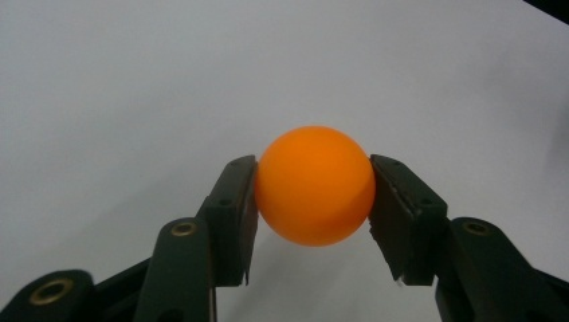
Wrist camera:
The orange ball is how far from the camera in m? 0.070 m.
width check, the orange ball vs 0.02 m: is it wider Yep.
